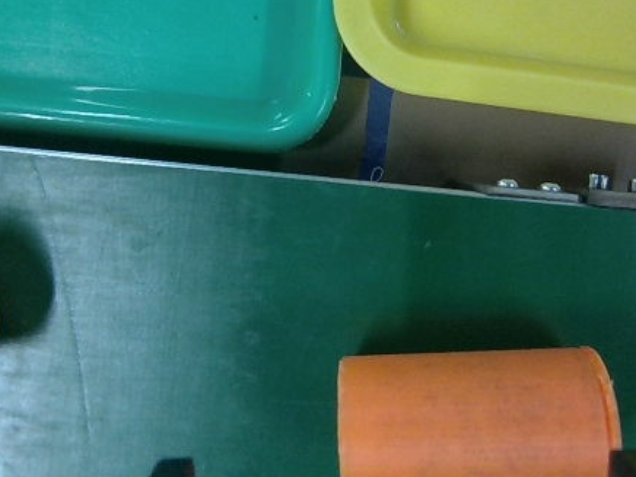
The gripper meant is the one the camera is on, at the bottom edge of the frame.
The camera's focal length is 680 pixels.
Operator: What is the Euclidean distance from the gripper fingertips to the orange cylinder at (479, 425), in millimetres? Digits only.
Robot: 45
